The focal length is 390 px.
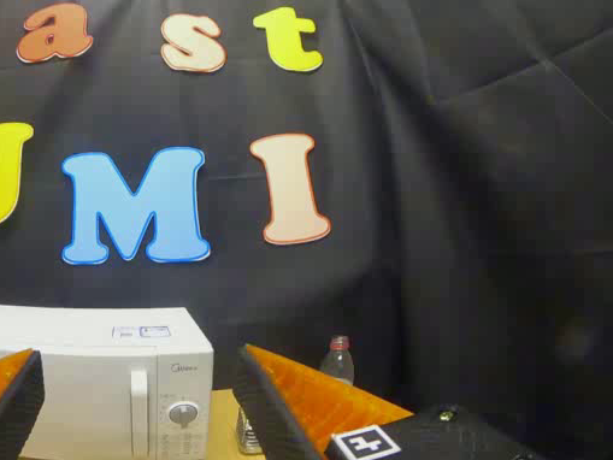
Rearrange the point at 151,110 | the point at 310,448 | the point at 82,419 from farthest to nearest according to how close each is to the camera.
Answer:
1. the point at 151,110
2. the point at 82,419
3. the point at 310,448

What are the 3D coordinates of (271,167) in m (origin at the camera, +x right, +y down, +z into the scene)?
(-0.077, -0.160, 0.891)

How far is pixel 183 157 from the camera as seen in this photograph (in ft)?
2.781

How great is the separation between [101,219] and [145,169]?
0.166m

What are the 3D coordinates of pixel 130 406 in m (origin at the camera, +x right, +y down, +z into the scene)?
(-0.190, 0.257, 0.408)

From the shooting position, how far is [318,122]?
0.951 metres

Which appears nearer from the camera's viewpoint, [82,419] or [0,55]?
[82,419]

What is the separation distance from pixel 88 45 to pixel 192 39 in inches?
11.05

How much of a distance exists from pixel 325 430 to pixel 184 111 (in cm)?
90.4

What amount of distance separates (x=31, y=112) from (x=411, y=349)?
1.090 meters

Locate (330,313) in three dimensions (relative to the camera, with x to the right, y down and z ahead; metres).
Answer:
(0.064, 0.210, 0.871)

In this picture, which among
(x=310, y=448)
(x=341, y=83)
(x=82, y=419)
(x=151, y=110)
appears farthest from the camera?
(x=341, y=83)

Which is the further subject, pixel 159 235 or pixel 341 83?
pixel 341 83

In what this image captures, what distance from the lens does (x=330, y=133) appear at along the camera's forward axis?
3.106 ft

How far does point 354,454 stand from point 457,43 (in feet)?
2.925

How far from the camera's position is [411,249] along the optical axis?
85.1 cm

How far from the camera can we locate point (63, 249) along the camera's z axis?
741 mm

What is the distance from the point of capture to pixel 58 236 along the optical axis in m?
0.739

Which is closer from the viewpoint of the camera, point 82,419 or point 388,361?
point 82,419

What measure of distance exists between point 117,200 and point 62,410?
558mm

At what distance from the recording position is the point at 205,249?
0.841 metres

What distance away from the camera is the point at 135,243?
0.797m

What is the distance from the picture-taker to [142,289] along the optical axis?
0.794 m
